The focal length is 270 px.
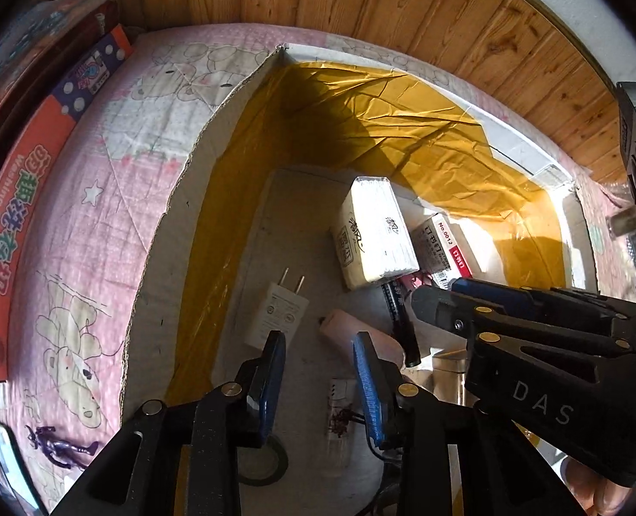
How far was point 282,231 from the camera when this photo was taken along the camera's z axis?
0.651ft

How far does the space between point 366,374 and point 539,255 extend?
0.609 feet

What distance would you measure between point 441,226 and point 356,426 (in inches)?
6.30

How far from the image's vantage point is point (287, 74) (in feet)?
0.379

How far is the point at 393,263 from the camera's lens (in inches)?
5.07

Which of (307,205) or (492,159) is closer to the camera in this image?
(492,159)

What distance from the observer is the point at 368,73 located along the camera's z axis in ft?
0.371

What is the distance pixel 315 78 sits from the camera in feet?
0.400

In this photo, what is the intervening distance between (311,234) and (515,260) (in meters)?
0.181

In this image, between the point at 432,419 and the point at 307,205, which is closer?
the point at 432,419

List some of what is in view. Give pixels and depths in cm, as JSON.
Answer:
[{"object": "tissue pack", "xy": [375, 239], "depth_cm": 13.2}, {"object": "black marker", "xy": [401, 326], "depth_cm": 18.6}, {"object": "cardboard box", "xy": [191, 191], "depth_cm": 8.2}, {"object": "white charger", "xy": [277, 315], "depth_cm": 18.1}]

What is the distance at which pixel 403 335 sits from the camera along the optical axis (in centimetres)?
18.4

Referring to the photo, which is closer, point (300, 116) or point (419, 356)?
point (300, 116)

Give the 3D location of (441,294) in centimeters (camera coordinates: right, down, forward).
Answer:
(6.0, 1.7, 11.8)

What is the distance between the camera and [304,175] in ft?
0.700

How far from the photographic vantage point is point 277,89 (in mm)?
122

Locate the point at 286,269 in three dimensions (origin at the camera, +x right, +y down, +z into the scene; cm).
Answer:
(-2.3, 0.8, 19.1)

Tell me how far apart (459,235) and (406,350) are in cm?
12.2
